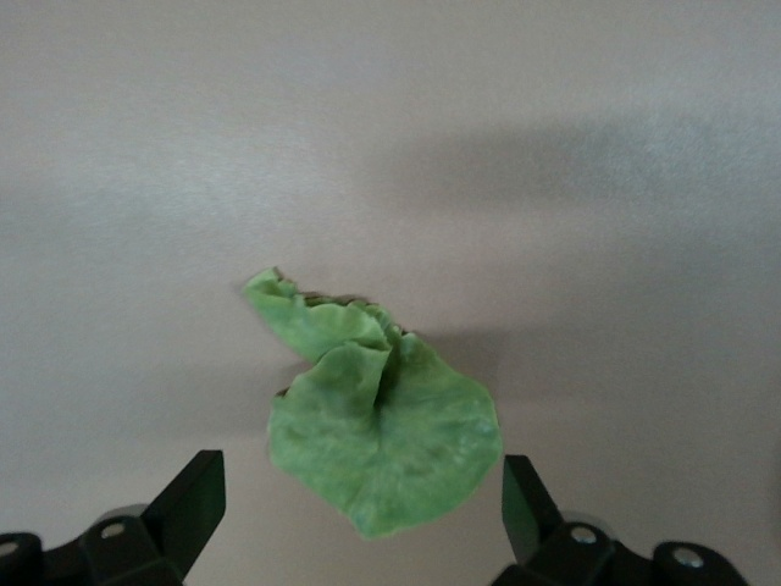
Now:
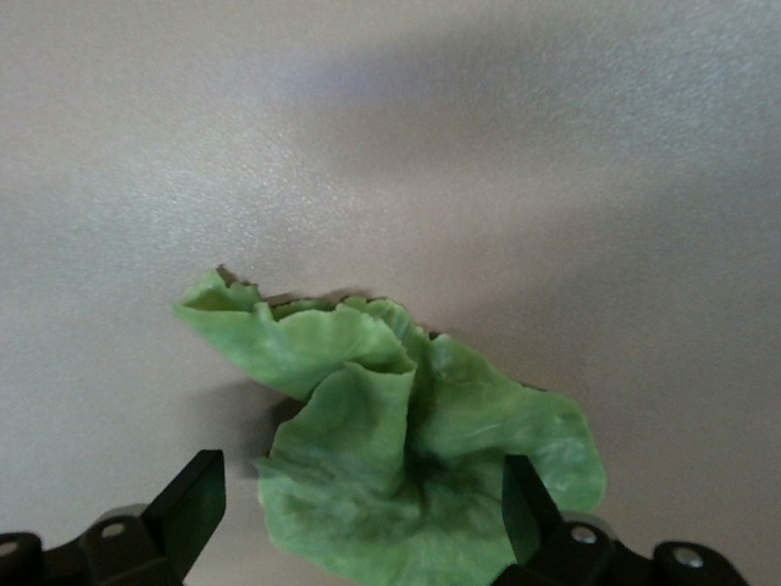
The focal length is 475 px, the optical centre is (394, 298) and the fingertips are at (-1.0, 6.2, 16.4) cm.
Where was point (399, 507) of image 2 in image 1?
[365, 442]
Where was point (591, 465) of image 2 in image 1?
[493, 434]
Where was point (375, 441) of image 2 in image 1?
[358, 392]
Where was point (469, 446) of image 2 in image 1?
[416, 407]
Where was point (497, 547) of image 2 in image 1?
[424, 481]
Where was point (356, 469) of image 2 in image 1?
[341, 411]
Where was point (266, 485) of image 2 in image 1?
[274, 419]
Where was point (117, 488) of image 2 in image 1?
[167, 409]
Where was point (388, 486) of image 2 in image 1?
[360, 425]
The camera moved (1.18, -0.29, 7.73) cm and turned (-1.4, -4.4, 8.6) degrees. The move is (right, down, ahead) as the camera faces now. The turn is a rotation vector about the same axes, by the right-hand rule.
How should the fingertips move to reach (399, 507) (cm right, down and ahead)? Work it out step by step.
In image 1: (365, 442)
Lens distortion: small
With the camera's turn undone = (365, 442) rotated by (1.4, 4.4, -8.6) degrees = (422, 429)
Disparity in y = 429 - 507 = -78 px
Pixels from centre = 429 - 298 = 131 px
Depth = (focal length · move down - pixels from centre · move ahead) / disparity = (475 · (-0.29) - 131 · 7.73) / (-78) = (-137.75 - 1012.63) / (-78) = -1150.38 / (-78) = 14.7 cm
Right of the camera = (x - centre x) · depth / focal length = (399 - 394) · 14.7 / 475 = 0.2 cm
Down from the camera = (y - centre y) · depth / focal length = (507 - 298) · 14.7 / 475 = 6.5 cm
From the fingertips = (right, down, depth) - fingertips = (0.2, 6.5, 14.7) - (-1.0, 6.2, 16.4) = (1.2, 0.3, -1.7) cm
Between the fingers? yes
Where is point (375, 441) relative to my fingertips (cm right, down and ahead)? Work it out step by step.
In image 1: (358, 392)
Lens distortion: small
With the camera's turn undone = (358, 392) rotated by (1.4, 4.4, -8.6) degrees = (408, 381)
Disparity in y = 381 - 441 = -60 px
Pixels from centre = 381 - 298 = 83 px
Depth = (focal length · move down - pixels from centre · move ahead) / disparity = (475 · (-0.29) - 83 · 7.73) / (-60) = (-137.75 - 641.59) / (-60) = -779.34 / (-60) = 13.0 cm
Right of the camera = (x - centre x) · depth / focal length = (375 - 394) · 13.0 / 475 = -0.5 cm
Down from the camera = (y - centre y) · depth / focal length = (441 - 298) · 13.0 / 475 = 3.9 cm
From the fingertips = (right, down, depth) - fingertips = (-0.5, 3.9, 13.0) - (-1.0, 6.2, 16.4) = (0.5, -2.3, -3.4) cm
Between the fingers? no
